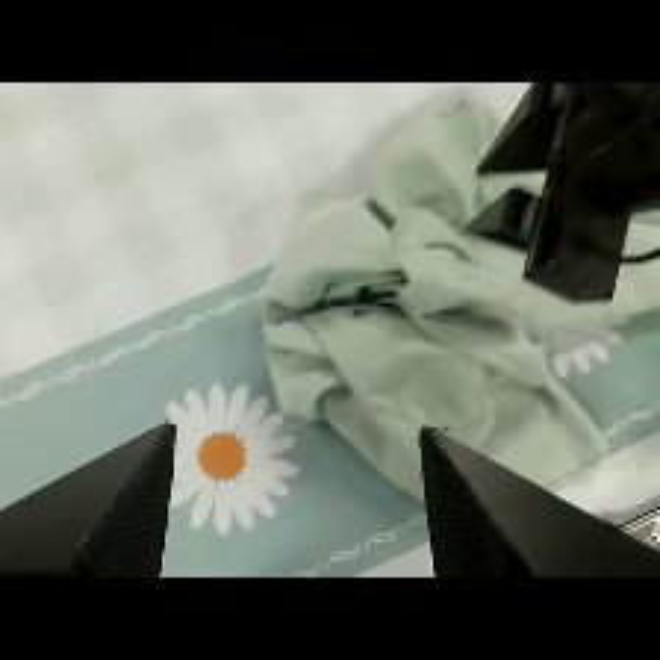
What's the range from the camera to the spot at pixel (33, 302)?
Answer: It's 58.1 centimetres away.
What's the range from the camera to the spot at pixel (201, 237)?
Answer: It's 59.7 centimetres away.
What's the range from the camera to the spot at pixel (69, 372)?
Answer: It's 57.4 centimetres away.
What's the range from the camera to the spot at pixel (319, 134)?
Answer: It's 61.8 centimetres away.
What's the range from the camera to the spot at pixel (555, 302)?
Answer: It's 59.9 centimetres away.
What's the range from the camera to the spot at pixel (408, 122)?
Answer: It's 62.5 centimetres away.
